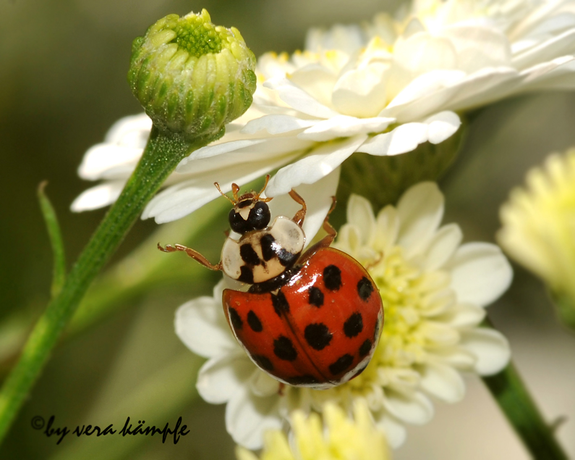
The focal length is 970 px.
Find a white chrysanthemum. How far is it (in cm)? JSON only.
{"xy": [410, 328], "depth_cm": 3.7}
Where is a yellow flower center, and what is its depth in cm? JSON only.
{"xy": [397, 324], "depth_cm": 3.7}
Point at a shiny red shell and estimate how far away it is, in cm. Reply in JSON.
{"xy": [310, 322], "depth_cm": 3.4}
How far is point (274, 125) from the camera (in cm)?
3.2
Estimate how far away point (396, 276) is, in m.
0.04
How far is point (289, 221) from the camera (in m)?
0.04
